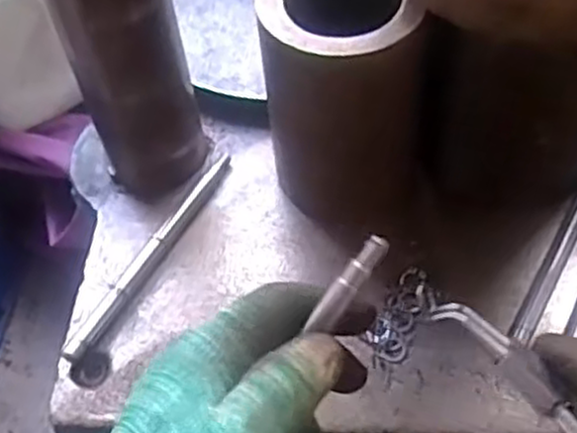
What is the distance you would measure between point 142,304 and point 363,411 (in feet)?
0.471

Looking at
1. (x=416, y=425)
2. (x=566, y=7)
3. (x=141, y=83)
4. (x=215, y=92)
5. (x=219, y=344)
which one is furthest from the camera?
(x=215, y=92)

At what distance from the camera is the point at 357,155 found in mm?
417

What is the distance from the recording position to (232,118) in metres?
0.525

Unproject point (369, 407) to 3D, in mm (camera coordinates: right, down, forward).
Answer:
(43, 101, 400)

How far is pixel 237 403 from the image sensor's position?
268 mm

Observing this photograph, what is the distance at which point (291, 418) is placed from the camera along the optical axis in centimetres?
27.0

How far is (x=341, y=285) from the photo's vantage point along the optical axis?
311 mm

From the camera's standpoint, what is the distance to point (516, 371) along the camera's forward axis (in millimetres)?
288

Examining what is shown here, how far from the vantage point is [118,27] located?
0.402 m

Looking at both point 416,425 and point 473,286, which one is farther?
point 473,286

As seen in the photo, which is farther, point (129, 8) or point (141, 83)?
point (141, 83)

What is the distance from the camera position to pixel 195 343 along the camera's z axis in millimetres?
289

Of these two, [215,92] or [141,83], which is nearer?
[141,83]

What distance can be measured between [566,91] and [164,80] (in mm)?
224

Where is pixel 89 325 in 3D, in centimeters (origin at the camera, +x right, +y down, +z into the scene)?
(-11.2, 6.2, 43.3)

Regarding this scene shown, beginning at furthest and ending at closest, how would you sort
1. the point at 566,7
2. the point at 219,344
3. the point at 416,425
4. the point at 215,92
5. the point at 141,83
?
the point at 215,92 > the point at 141,83 > the point at 416,425 > the point at 566,7 > the point at 219,344

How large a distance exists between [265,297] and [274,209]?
0.176 metres

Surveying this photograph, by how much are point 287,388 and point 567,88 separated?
238mm

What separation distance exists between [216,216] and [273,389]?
22.2 centimetres

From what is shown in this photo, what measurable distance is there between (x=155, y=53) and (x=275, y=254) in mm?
136

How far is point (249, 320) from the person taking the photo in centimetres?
30.3

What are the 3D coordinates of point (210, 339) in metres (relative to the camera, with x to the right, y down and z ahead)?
(-0.030, 0.047, 0.292)
